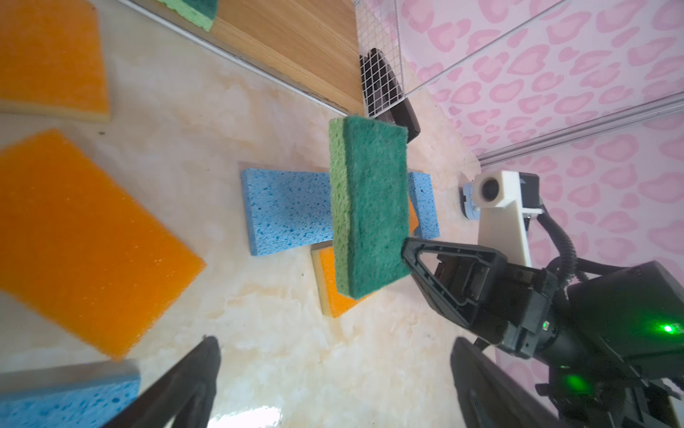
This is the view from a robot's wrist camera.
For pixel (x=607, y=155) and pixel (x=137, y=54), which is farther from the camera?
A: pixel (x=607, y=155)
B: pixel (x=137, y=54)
A
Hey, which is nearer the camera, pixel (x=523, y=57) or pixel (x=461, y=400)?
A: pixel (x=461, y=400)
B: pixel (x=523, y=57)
A
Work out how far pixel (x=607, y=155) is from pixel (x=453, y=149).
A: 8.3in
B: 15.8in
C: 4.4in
B
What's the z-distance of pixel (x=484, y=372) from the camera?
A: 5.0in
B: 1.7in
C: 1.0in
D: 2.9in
D
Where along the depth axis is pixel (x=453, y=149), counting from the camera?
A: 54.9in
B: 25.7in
B
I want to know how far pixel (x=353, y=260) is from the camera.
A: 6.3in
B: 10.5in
A
